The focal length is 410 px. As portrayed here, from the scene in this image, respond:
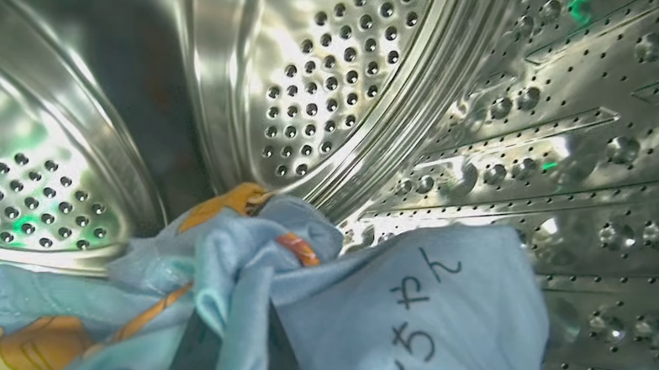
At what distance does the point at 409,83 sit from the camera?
294 mm

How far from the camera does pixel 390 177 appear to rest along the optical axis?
0.308 metres

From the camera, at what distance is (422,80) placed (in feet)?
0.956

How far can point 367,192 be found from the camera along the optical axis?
310 millimetres

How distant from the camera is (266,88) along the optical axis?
0.854 feet

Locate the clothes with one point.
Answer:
(382, 343)

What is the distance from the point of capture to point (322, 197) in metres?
0.304

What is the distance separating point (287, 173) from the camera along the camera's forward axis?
0.292 m
